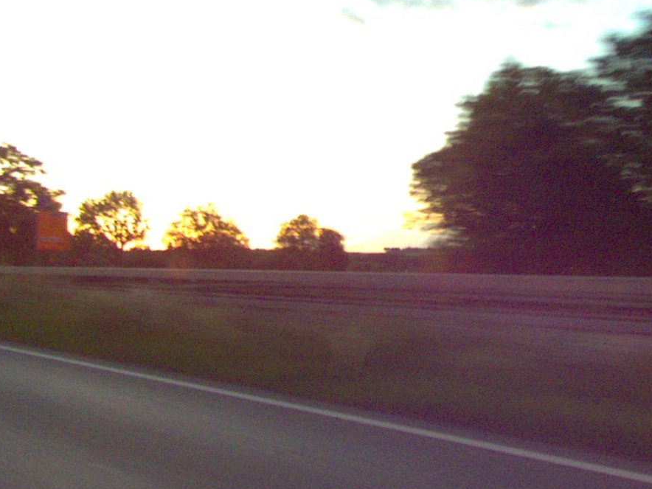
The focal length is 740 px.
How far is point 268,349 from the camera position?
33.5ft

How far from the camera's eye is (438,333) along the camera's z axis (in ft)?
28.6

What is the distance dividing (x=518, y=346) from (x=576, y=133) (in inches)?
663

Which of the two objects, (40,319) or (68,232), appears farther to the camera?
(68,232)

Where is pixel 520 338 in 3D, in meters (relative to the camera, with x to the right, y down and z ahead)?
(2.00, 0.94, 7.37)

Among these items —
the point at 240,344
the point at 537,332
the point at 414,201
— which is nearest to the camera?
the point at 537,332

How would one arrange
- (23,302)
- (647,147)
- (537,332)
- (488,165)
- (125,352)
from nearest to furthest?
1. (537,332)
2. (125,352)
3. (23,302)
4. (647,147)
5. (488,165)

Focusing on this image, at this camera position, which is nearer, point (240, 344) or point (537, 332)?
point (537, 332)

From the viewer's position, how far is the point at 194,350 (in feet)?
33.4

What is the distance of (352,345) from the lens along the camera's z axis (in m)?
8.72

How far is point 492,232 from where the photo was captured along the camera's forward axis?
79.7 ft

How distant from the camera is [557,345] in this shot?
26.9 feet

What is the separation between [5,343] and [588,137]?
18577 millimetres

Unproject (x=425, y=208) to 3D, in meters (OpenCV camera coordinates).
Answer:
(4.91, -1.71, 35.53)

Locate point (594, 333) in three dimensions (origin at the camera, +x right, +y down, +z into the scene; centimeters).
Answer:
(310, 99, 820)

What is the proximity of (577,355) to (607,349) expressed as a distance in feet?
2.61

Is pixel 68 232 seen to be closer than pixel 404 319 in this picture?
No

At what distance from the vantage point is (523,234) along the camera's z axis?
23.9 metres

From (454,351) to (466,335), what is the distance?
0.45 m

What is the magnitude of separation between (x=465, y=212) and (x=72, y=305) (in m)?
13.8

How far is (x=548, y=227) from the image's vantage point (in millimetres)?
23044

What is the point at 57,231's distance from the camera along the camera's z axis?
49704mm

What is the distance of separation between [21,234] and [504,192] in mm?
38839
